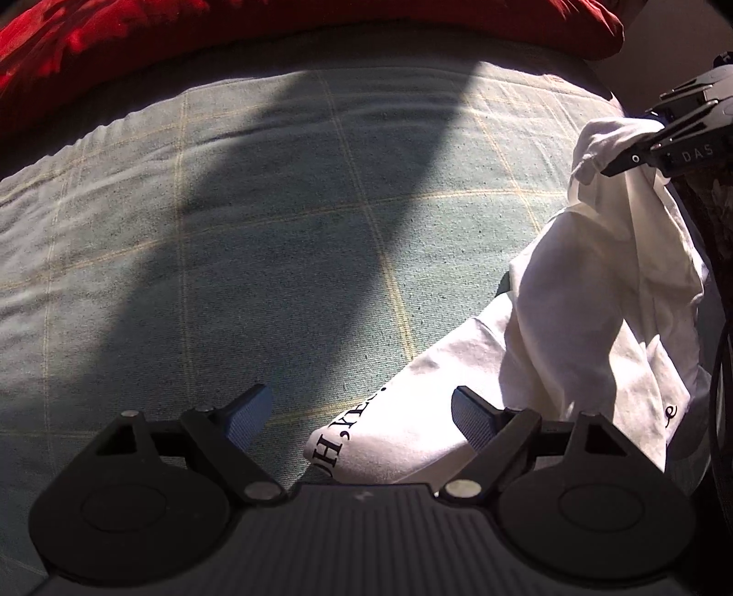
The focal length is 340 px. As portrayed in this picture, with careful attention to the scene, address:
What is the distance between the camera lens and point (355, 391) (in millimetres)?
230

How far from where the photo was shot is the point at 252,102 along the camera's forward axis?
29.7 centimetres

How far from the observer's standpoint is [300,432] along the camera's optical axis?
21.9 centimetres

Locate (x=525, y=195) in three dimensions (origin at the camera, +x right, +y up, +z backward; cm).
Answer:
(16.3, 11.5, -30.3)

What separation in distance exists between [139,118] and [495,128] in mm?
406

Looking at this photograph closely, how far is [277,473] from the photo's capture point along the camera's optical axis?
0.684 feet

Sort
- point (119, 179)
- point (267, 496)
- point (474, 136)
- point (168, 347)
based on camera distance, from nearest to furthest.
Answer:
point (267, 496) → point (168, 347) → point (119, 179) → point (474, 136)

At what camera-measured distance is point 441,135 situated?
307 mm

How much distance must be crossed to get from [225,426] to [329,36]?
18.37 inches

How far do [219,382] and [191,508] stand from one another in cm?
18.4

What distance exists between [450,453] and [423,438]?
0.018 m

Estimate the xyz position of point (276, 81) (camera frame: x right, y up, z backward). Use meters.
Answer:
(-0.095, 0.253, -0.310)

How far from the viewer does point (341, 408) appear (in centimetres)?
22.6

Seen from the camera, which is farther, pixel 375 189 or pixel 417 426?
pixel 375 189

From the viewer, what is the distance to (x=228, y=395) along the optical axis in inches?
8.62

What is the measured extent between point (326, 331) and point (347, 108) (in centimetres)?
22.8

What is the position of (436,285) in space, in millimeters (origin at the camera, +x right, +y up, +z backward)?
(57, 18, -259)

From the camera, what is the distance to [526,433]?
0.262 feet

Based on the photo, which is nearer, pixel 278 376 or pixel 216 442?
pixel 216 442

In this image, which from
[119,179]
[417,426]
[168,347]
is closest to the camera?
[417,426]

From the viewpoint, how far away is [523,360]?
0.209 meters

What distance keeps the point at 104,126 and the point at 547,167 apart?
0.525 metres

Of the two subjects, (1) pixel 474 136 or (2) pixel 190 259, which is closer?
(2) pixel 190 259
